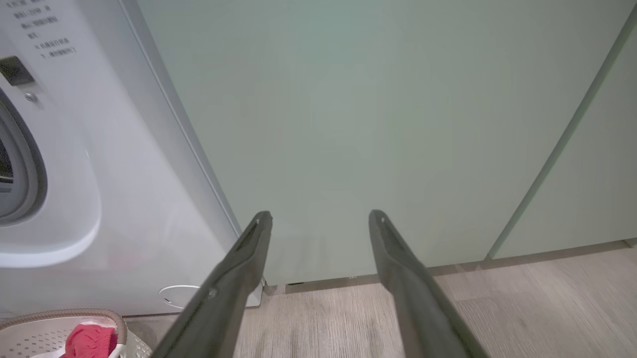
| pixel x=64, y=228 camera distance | 33 centimetres |
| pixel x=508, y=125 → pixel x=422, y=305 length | 29 centimetres |
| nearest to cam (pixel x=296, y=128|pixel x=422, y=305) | Pixel x=422, y=305 |
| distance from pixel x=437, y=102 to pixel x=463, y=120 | 4 centimetres |
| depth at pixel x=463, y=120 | 26 centimetres |
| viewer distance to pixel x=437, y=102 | 24 centimetres |
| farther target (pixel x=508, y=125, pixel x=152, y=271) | Pixel x=152, y=271 |
